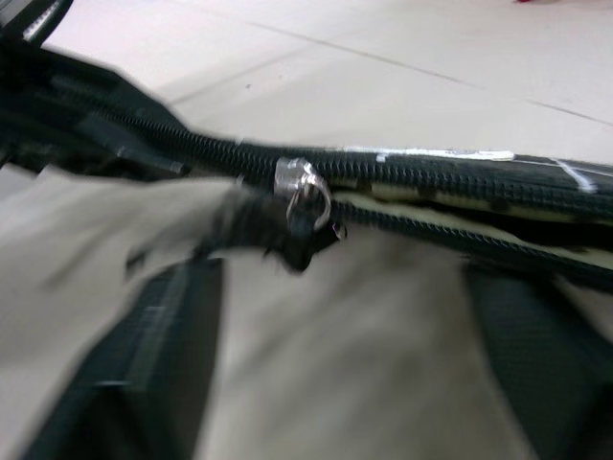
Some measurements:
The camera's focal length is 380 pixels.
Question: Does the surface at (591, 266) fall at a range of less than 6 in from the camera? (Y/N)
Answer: Y

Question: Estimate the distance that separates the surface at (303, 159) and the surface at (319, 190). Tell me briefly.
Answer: Between the surface at (303, 159) and the surface at (319, 190), the distance is 0.4 in.

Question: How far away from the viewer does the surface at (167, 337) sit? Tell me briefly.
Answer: From the viewpoint of this photo, the surface at (167, 337) is 2.4 in away.

